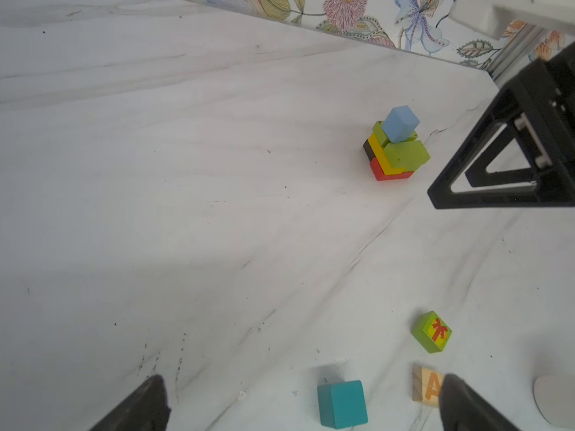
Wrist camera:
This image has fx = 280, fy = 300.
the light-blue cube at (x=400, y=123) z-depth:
35.4 centimeters
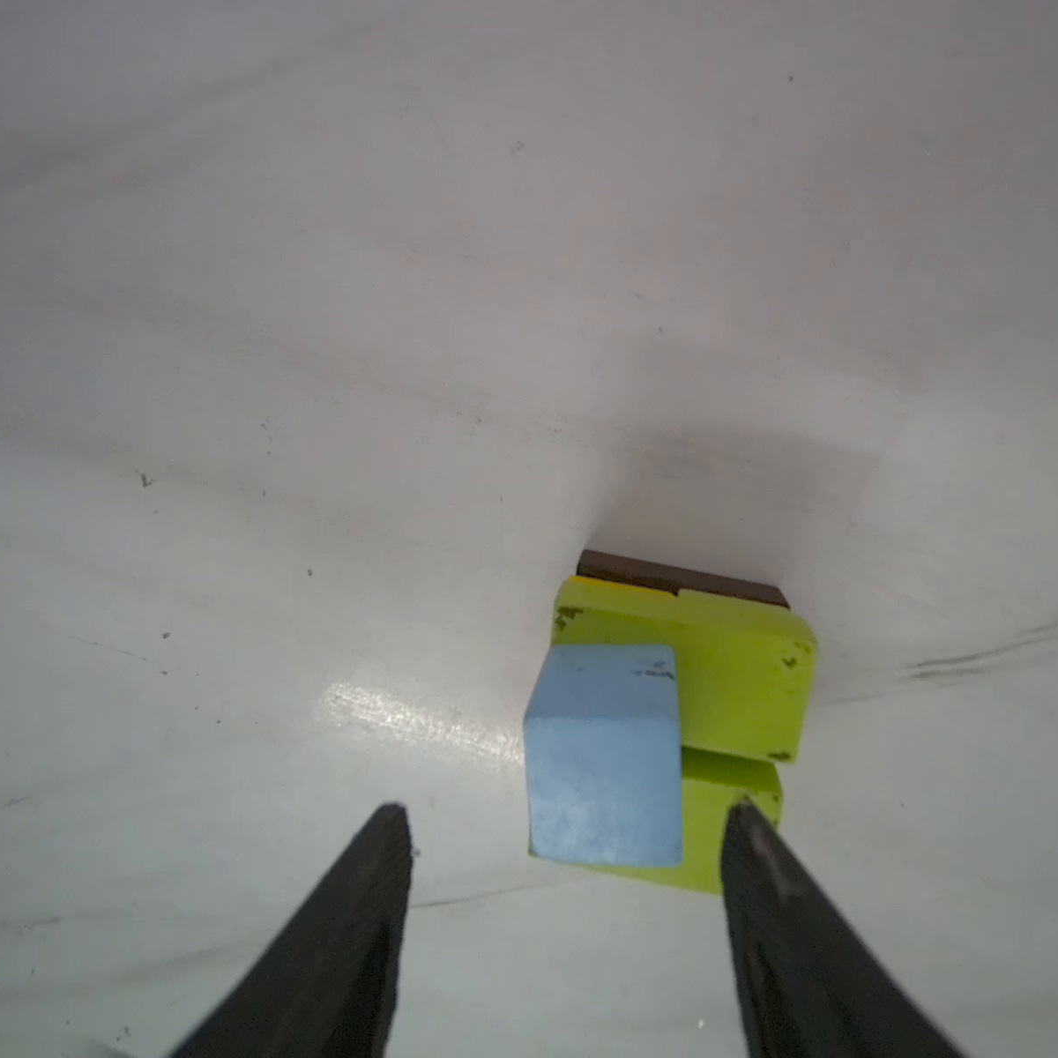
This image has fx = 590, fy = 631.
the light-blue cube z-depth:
10.9 centimeters
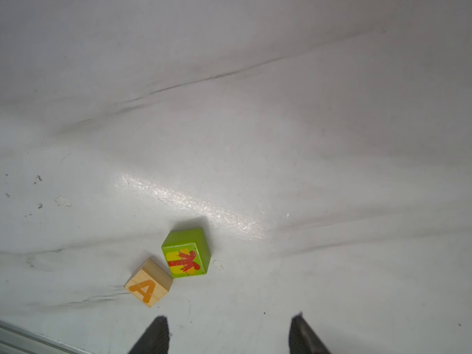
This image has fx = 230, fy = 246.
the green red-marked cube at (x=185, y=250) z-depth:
17.2 centimeters
